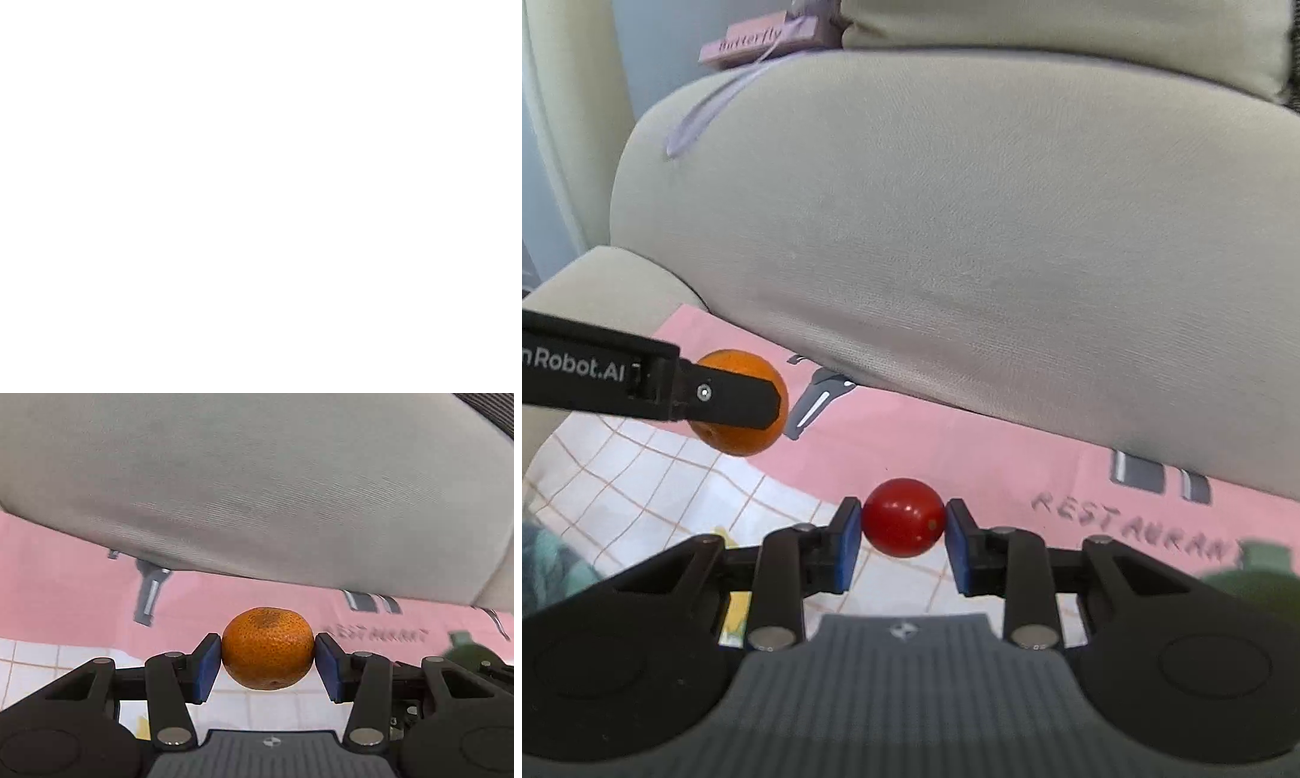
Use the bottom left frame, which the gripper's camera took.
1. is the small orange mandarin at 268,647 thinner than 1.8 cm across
Nope
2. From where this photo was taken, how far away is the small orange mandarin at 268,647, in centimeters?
Approx. 12.3 cm
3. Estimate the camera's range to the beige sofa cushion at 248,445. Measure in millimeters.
Approx. 310 mm
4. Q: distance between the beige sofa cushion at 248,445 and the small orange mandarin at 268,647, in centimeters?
Approx. 24.0 cm
